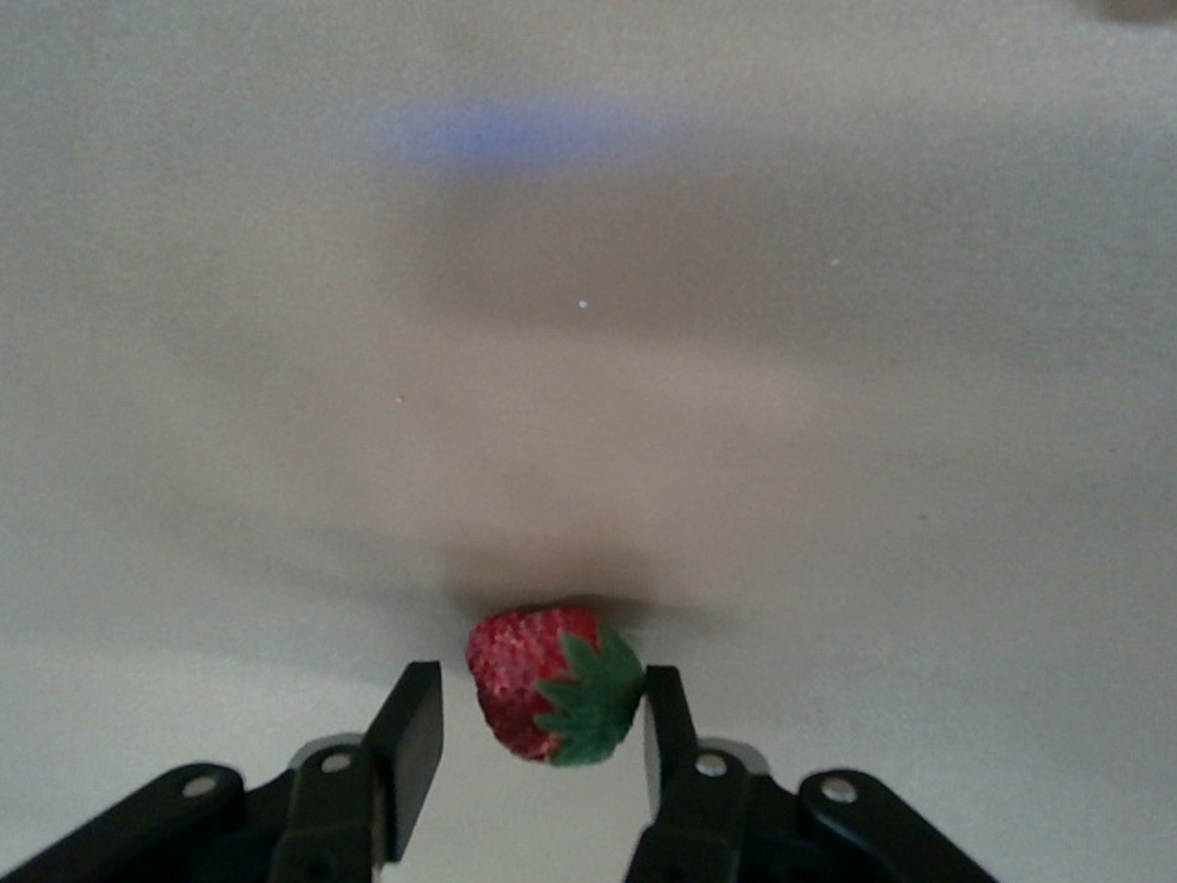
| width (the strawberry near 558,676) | 3 centimetres |
